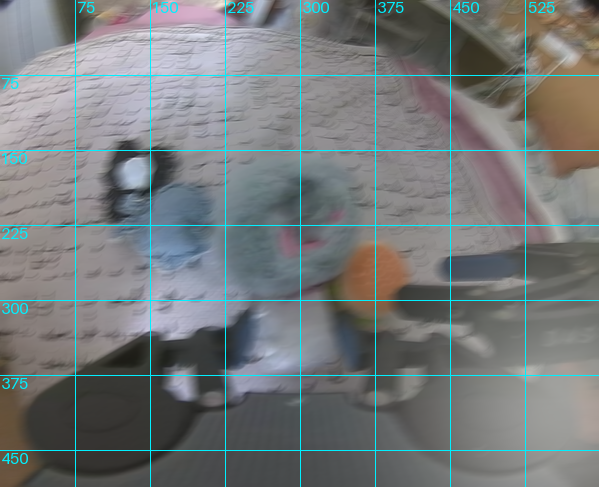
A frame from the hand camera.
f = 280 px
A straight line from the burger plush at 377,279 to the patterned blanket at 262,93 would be 25 centimetres long.
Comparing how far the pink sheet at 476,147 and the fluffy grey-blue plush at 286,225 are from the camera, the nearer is the fluffy grey-blue plush.
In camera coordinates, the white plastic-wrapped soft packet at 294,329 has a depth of 14 centimetres.
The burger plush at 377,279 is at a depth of 17 centimetres.
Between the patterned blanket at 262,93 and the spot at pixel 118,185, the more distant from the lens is the patterned blanket at 262,93.
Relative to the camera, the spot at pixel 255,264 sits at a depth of 13 centimetres.
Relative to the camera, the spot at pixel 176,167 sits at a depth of 21 centimetres.
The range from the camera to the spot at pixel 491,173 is 36 centimetres.
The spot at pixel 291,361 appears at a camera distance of 13 centimetres.
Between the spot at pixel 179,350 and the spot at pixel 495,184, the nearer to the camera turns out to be the spot at pixel 179,350.
